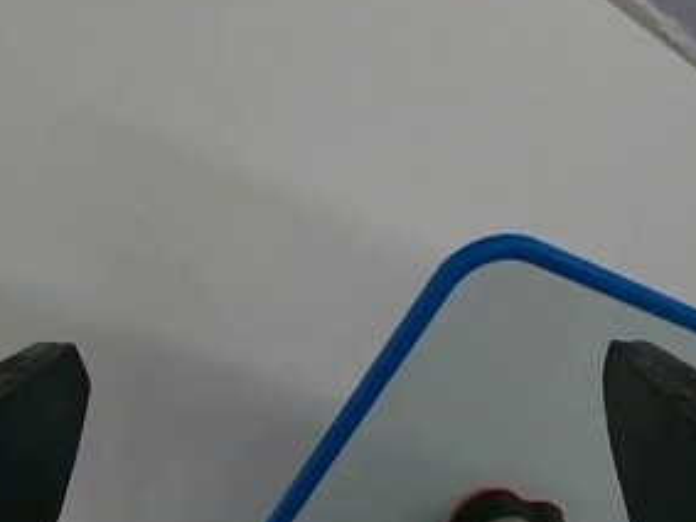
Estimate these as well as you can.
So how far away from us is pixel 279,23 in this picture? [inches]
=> 18.3 in.
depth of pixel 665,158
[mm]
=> 595 mm.
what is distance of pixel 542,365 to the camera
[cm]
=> 26.9 cm.
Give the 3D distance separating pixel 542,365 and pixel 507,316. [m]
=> 0.022 m.
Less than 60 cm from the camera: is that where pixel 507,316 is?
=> Yes.
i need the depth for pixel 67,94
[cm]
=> 39.6 cm.
